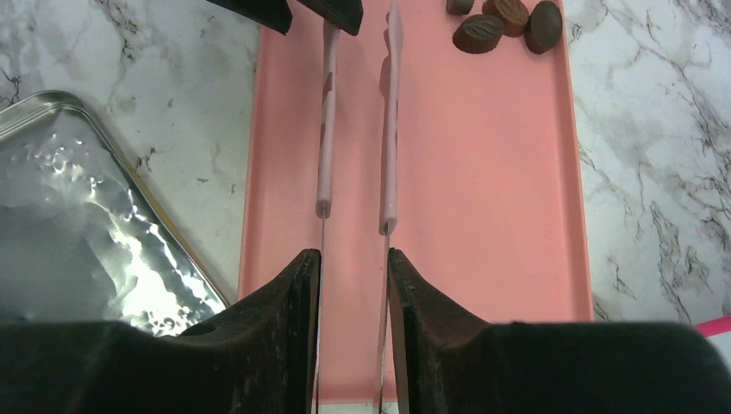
1. Which sideways direction, as seen in the image, moves the gripper away from the pink tray at (488, 235)?
left
2. In which horizontal direction must the dark chocolate at (478, 34) be translated to be centred in the frame?
left
3. would the gripper's fingertips end up short of the dark chocolate at (478, 34) after going 30cm forward? Reply YES or NO.
NO
